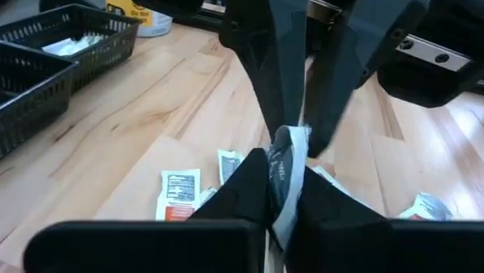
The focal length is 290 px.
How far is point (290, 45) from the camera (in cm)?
10.3
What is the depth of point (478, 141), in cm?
37.5
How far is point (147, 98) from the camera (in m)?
0.344
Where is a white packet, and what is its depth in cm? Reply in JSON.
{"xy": [179, 197], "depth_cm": 23.0}
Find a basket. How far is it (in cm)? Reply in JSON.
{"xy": [10, 81], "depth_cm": 30.2}
